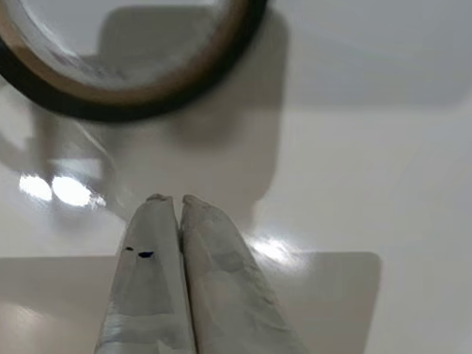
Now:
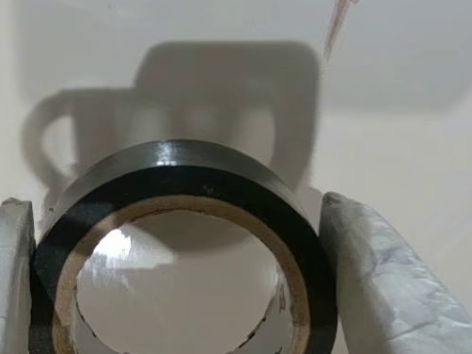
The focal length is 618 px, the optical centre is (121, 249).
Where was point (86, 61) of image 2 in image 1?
out of view
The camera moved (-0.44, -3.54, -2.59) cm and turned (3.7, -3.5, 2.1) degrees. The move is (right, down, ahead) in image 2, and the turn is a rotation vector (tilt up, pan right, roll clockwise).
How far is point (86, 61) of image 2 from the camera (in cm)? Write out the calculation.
Match in image 1: out of view, so can't triangulate
Depth ≈ 15.4 cm
